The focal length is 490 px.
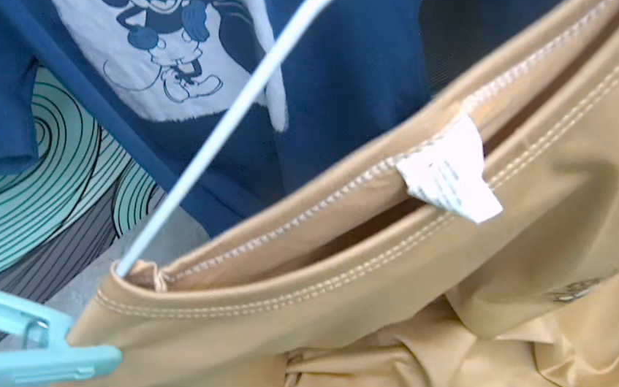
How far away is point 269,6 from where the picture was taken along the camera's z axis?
30.5cm

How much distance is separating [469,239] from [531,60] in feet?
0.195

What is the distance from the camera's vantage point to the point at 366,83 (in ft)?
1.083

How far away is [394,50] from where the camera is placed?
0.322m

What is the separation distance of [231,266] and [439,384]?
15.9cm

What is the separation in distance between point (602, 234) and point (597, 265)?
22 millimetres

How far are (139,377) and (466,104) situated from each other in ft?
0.487

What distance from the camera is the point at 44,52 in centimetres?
33.5

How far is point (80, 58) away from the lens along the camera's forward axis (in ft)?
1.191

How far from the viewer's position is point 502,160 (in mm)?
150

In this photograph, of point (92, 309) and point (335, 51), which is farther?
point (335, 51)

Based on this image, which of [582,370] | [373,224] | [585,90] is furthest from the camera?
[582,370]

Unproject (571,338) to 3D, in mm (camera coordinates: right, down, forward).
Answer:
(146, 76, 298)

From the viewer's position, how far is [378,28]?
30.5cm

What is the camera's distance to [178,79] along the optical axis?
38.0cm

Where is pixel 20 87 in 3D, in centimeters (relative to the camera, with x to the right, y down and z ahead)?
(-23.3, -8.0, 37.3)
